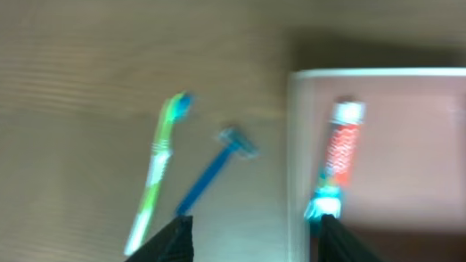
Q1. Could you tell me how far to the left or right the green toothbrush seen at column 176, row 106 is from the fingers?
(a) right by 85 mm (b) left by 85 mm
A1. b

Q2. Ignoring left-right and up-down, how far ahead of the fingers along the gripper's axis is the green toothbrush?
(a) 51 mm (b) 248 mm (c) 113 mm (d) 545 mm
A2. b

